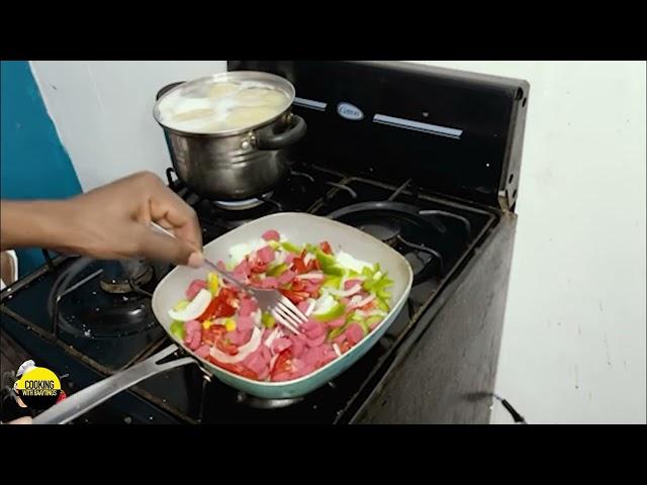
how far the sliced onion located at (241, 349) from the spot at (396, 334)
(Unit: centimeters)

17.7

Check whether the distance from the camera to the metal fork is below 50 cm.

No.

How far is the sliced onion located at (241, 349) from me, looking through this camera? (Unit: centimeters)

99.0

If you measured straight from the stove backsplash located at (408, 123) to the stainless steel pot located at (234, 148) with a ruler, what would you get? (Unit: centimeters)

24.2

